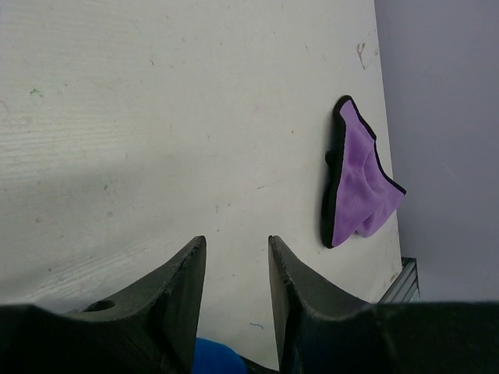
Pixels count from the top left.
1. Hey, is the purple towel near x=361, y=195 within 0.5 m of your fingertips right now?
yes
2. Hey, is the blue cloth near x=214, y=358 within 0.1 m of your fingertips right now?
no
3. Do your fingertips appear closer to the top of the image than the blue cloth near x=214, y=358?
yes
